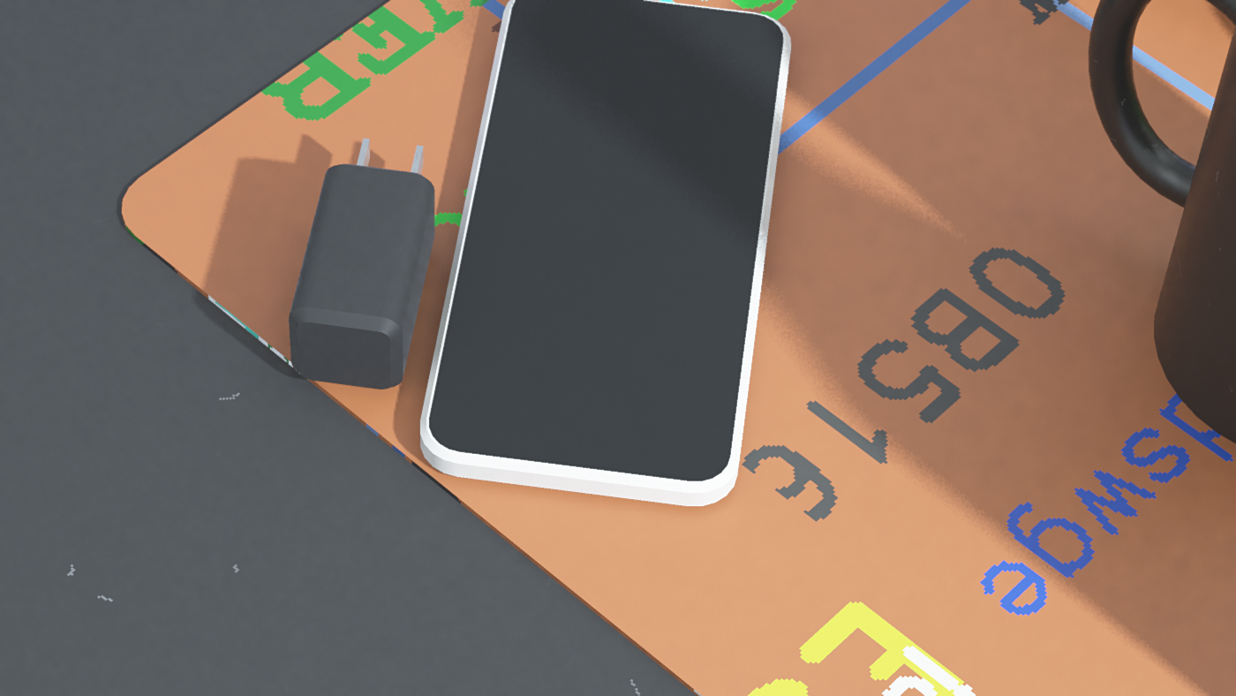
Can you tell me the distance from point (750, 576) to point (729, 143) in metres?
0.12

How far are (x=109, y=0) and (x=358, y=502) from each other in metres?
0.17

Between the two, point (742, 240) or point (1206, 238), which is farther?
point (742, 240)

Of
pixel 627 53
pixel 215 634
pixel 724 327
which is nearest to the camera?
pixel 215 634

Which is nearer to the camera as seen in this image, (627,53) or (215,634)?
(215,634)

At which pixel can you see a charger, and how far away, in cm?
(363,274), 71.4 cm

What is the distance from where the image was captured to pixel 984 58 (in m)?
0.80

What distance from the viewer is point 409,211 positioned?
0.73 metres

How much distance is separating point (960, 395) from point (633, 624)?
0.323ft

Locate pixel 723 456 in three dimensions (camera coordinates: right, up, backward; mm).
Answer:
(23, -24, -710)

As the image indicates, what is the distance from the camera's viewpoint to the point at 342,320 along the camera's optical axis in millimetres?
708

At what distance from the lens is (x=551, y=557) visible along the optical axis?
2.299 ft

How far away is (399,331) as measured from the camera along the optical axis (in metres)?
0.71

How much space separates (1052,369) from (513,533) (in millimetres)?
133

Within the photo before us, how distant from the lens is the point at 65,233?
75.3 centimetres

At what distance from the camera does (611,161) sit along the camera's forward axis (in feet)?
2.50

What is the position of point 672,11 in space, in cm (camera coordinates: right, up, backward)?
(1.3, 8.3, -79.3)

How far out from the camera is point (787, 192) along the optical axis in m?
0.77
